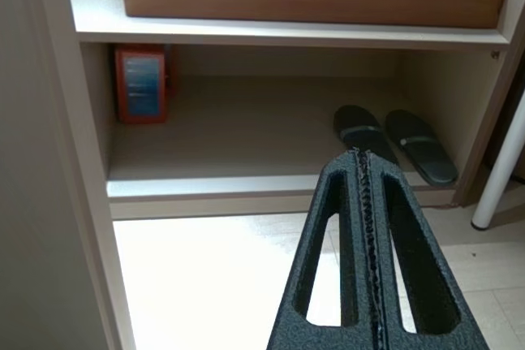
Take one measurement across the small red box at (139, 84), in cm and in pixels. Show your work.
Actual size ~ 11.0 cm
Endpoints: (115, 84), (165, 84)
Size in the image = 165 - 115 = 50 px
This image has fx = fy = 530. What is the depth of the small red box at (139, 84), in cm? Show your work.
Distance = focal length * actual size / size in the image = 530 * 11.0 / 50 = 116.6 cm
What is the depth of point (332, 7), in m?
0.93
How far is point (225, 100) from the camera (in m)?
1.36
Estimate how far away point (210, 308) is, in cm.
97.0
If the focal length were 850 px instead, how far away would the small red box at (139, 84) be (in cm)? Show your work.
Distance = focal length * actual size / size in the image = 850 * 11.0 / 50 = 187.0 cm
